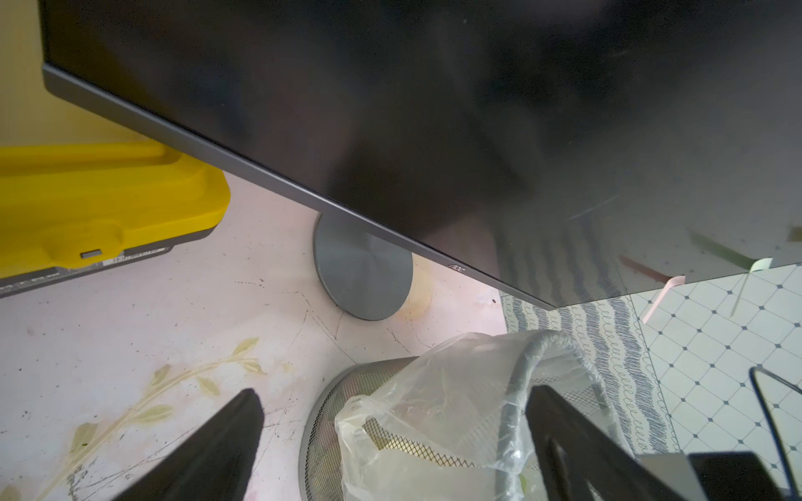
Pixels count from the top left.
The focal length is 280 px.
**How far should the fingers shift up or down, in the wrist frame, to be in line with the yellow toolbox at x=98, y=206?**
Nudge it 4.1 cm up.

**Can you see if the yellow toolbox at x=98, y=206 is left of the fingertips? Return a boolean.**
true

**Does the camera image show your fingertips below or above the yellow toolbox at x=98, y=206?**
The fingertips appear below the yellow toolbox at x=98, y=206 in the camera image.

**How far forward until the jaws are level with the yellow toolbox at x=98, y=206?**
Roughly 6.9 cm.

